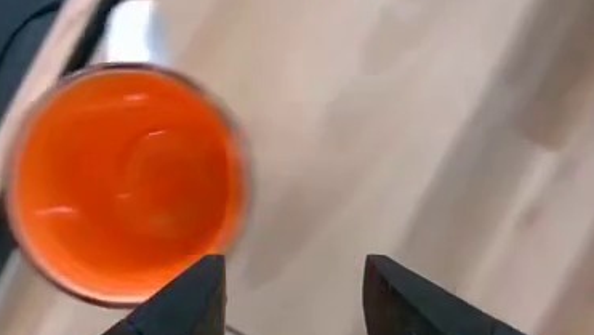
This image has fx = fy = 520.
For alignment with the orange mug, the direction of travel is left.
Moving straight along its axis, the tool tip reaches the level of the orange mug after 9.5 centimetres.
